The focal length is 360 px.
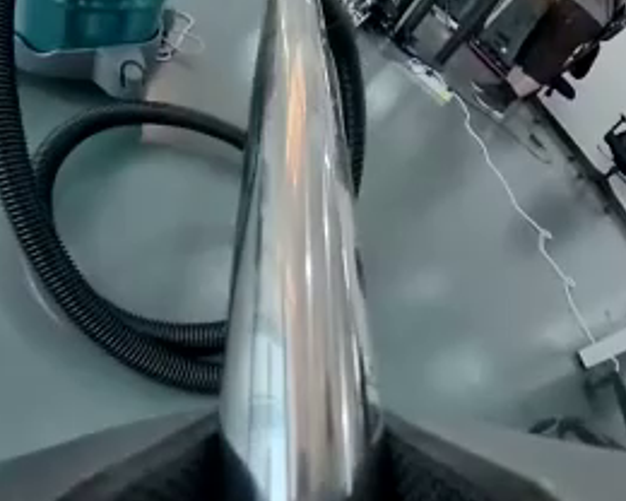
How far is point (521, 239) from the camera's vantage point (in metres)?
1.16

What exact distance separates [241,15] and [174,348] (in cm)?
109.7

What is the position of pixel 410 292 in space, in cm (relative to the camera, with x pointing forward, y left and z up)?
(69.6, -18.9, -8.3)

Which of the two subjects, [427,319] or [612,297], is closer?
[427,319]

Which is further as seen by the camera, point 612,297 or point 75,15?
point 612,297

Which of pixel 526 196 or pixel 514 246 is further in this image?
pixel 526 196

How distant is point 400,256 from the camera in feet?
2.44

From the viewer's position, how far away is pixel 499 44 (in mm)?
3335

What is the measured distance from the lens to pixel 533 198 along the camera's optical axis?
151.2 cm

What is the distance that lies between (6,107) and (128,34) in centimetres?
32.4

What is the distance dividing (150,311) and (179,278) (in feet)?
0.21

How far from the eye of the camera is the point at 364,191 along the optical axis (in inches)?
31.86

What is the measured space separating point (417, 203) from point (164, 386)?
733 mm

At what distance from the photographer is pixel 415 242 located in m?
0.80

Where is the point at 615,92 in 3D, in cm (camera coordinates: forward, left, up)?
(292.7, -311.1, 155.0)

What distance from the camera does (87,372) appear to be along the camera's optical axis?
34.5 centimetres

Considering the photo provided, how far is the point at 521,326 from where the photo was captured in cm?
85.3

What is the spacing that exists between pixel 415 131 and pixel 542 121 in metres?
3.13

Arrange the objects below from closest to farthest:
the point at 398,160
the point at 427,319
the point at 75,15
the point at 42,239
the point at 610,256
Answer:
the point at 42,239 → the point at 75,15 → the point at 427,319 → the point at 398,160 → the point at 610,256

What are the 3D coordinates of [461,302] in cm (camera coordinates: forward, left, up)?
(76.9, -32.4, -11.5)

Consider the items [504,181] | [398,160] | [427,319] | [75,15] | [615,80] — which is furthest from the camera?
[615,80]

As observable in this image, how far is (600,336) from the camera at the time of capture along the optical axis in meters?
1.13

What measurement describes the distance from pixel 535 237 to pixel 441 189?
1.725ft
